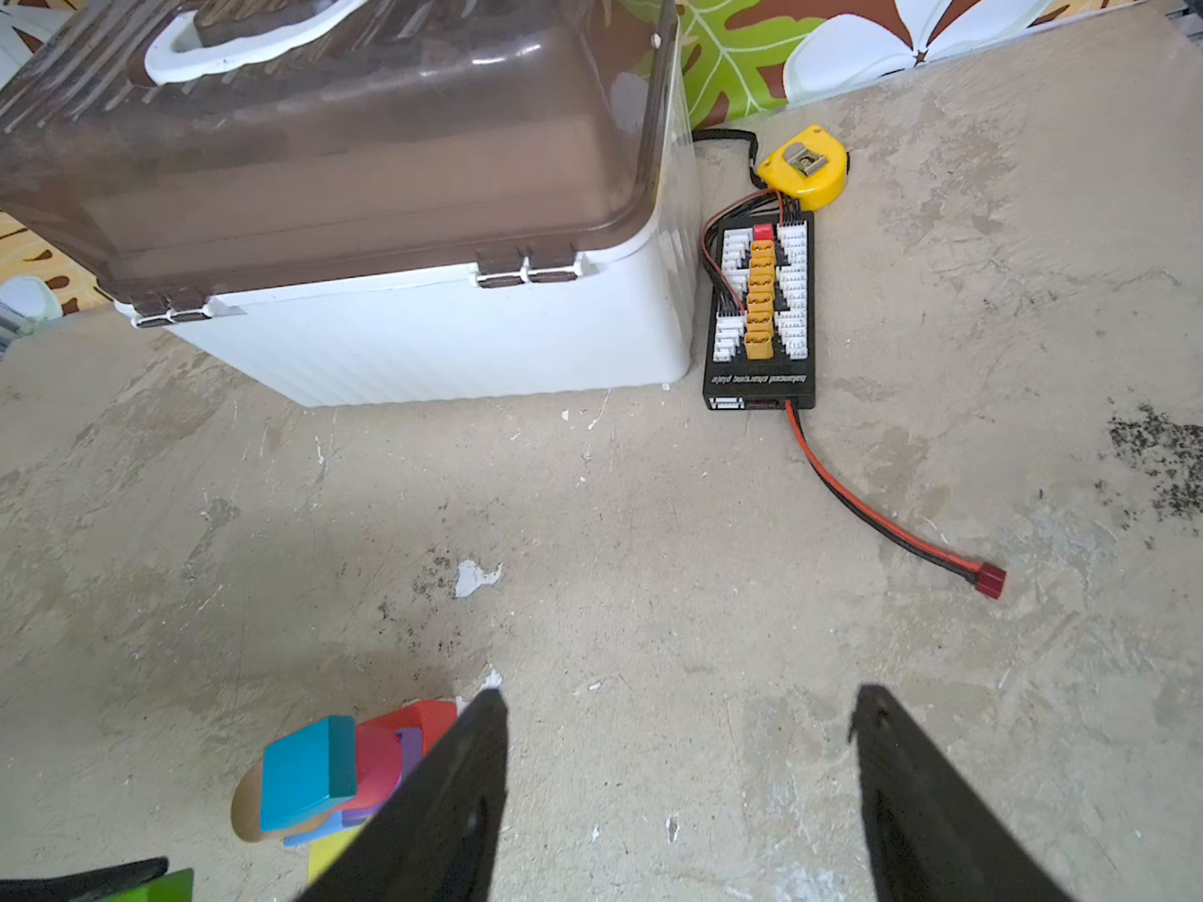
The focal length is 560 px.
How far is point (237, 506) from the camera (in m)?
0.41
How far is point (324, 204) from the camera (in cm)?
25.0
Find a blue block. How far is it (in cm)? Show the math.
Location: (311, 779)
Edge pixels: (289, 735), (323, 811)
Apparent size = sqrt((323 - 289)^2 + (811 - 735)^2) = 83 px
Physical size: about 3.2 cm
Depth = focal length * physical size / apparent size = 560 * 3.2 / 83 = 21.6 cm
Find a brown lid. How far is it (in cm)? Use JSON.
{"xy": [455, 130], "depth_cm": 21.4}
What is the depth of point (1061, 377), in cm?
31.3
